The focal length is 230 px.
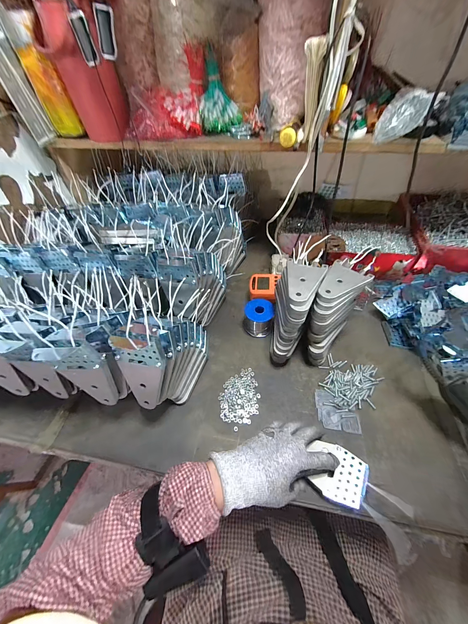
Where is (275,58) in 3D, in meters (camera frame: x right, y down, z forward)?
(0.076, -0.458, 0.424)

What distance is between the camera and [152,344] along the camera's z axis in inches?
11.63

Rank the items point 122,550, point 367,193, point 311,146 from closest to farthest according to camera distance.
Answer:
point 122,550 → point 311,146 → point 367,193

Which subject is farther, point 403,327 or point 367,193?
point 367,193

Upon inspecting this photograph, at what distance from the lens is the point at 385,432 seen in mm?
390

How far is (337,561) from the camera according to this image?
433 millimetres

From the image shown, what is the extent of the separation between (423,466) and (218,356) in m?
0.379

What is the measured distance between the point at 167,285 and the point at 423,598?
1.271 m

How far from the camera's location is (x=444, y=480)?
1.134ft

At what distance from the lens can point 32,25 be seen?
388 millimetres

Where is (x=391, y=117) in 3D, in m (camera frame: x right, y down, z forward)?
(0.264, -0.325, 0.393)

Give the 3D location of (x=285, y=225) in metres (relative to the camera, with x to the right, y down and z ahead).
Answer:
(0.147, -0.247, 0.670)

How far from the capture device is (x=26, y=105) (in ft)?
1.462

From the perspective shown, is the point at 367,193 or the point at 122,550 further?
the point at 367,193

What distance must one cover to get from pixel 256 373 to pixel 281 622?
341 mm

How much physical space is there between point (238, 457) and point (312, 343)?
233mm

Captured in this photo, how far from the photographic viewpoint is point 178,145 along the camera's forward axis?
481 mm

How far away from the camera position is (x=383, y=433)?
39.0cm

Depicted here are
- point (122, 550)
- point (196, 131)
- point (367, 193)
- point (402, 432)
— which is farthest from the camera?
point (367, 193)

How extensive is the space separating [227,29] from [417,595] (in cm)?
160.2

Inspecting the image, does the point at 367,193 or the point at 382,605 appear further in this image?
the point at 367,193

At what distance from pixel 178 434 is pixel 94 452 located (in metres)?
0.142

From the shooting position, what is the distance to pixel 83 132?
498mm
